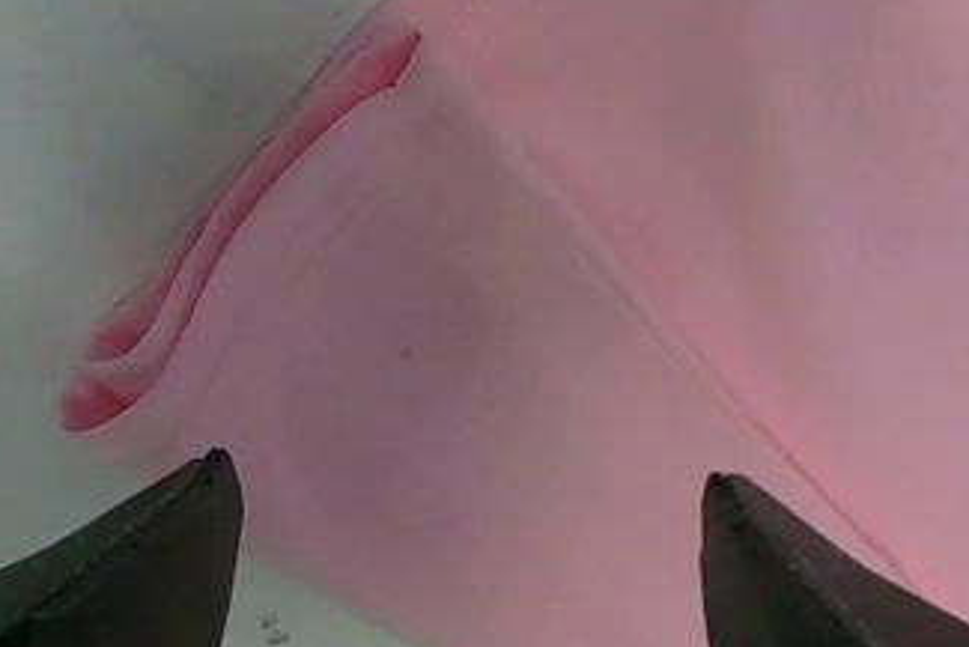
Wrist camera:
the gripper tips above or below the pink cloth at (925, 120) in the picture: Below.
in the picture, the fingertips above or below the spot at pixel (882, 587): Above.
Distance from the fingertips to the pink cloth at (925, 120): 14.4 centimetres.
